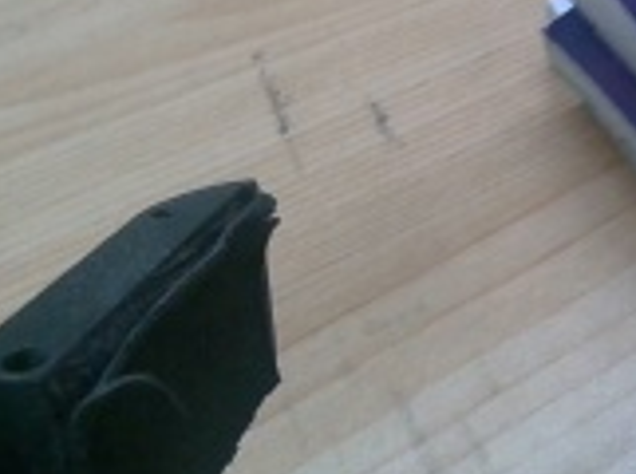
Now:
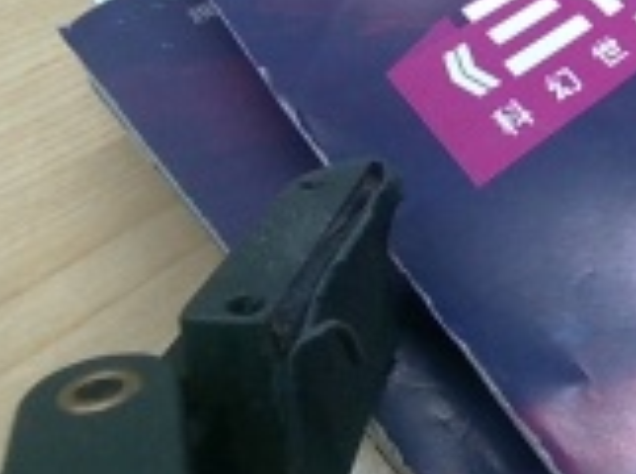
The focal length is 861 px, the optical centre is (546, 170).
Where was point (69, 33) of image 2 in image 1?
[549, 31]
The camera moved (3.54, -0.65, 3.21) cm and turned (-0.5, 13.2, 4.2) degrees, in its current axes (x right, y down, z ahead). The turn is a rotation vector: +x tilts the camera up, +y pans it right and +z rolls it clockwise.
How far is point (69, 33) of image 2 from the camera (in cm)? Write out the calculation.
Same point in image 1: (549, 31)
Lens distortion: small
Without the rotation = (549, 31) rotated by (0.5, -13.2, -4.2) degrees = (336, 27)
Shift in x = 336 - 69 = 267 px
Pixels from centre = 336 - 546 = -210 px
Depth = (focal length * move right - pixels from centre * move ahead) / shift = (861 * 3.54 - (-210) * 3.21) / 267 = (3047.94 - (-674.1)) / 267 = 3722.04 / 267 = 13.9 cm
